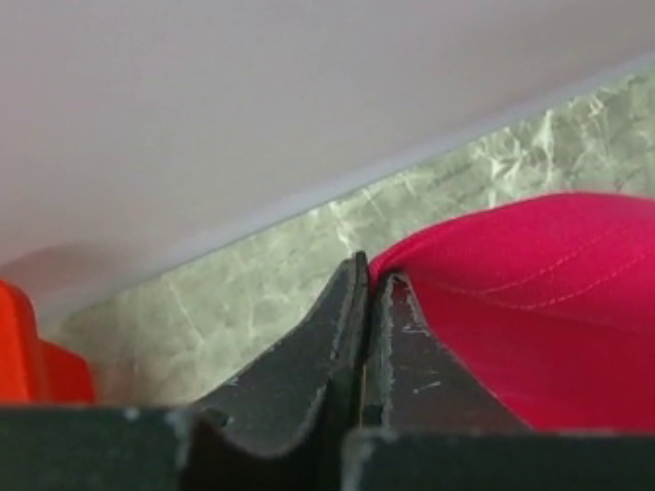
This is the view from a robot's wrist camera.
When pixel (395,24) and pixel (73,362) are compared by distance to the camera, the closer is pixel (395,24).
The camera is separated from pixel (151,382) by 35.2 centimeters.
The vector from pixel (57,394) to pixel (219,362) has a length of 6.5 centimeters.
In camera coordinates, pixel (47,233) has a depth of 32.9 centimeters.
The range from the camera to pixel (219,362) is 34.5 centimeters.
